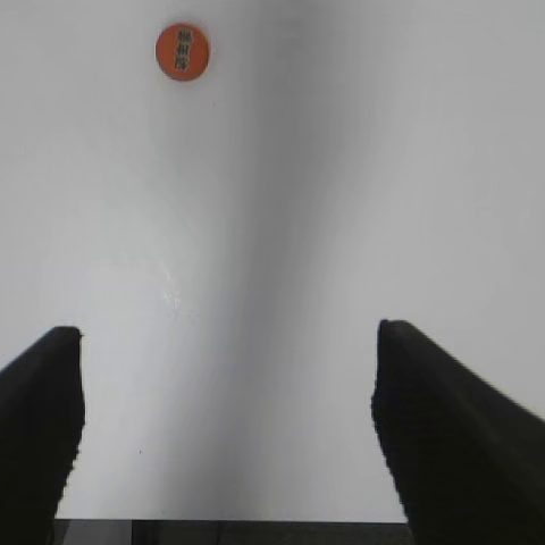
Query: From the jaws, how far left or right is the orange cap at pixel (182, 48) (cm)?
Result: 2.2 centimetres left.
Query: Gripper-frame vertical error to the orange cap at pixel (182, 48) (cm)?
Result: 5.0 centimetres up.
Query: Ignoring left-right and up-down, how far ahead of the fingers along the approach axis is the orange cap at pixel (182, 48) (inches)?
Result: Approximately 8.1 inches.
